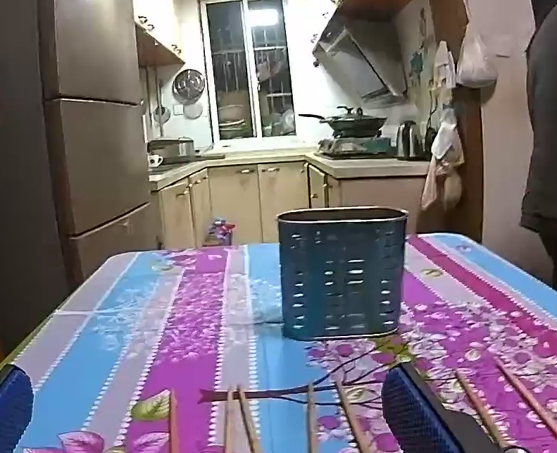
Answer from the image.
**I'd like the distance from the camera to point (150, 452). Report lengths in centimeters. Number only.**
29.8

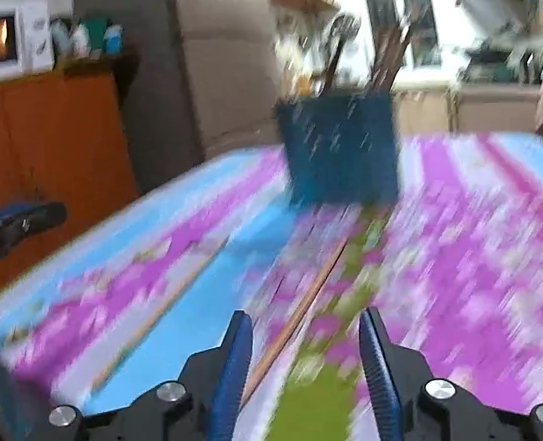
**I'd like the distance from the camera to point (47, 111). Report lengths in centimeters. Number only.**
87.3

